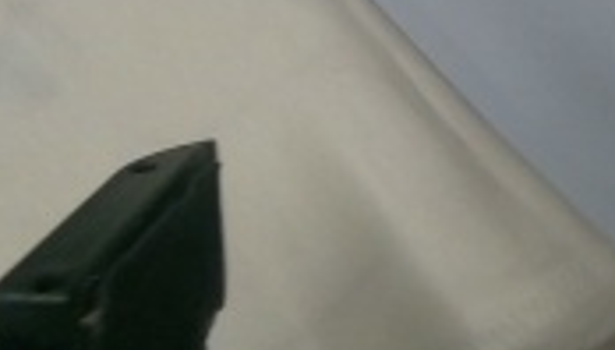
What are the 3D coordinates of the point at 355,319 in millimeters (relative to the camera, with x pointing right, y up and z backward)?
(9, -26, -139)

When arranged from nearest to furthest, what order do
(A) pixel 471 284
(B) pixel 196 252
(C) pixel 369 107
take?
1. (B) pixel 196 252
2. (A) pixel 471 284
3. (C) pixel 369 107

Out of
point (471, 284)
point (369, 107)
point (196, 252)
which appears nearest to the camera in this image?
point (196, 252)

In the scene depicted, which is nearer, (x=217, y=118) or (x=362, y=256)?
(x=362, y=256)

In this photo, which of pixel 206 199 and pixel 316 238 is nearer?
pixel 206 199

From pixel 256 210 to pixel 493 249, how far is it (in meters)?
0.046

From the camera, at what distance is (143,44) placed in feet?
0.579

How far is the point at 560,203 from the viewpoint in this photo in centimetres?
13.8

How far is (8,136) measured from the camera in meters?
0.174

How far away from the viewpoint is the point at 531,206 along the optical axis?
0.457 ft

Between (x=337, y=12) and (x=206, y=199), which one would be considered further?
(x=337, y=12)

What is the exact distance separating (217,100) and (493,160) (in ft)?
0.195

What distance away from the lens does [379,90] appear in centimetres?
15.8

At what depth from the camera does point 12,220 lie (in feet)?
0.539

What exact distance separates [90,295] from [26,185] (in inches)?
4.14

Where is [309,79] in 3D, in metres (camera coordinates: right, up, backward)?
(0.001, 0.020, -0.163)

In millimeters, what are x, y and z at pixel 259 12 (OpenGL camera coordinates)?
(-10, 36, -173)

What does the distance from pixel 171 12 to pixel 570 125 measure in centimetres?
9.2

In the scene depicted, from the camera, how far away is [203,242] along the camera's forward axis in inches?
3.68

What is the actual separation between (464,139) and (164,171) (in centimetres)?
7.4

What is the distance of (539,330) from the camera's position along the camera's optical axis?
0.130 metres

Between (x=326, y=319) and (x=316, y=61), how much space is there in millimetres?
56

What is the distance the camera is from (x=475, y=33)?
6.23 inches
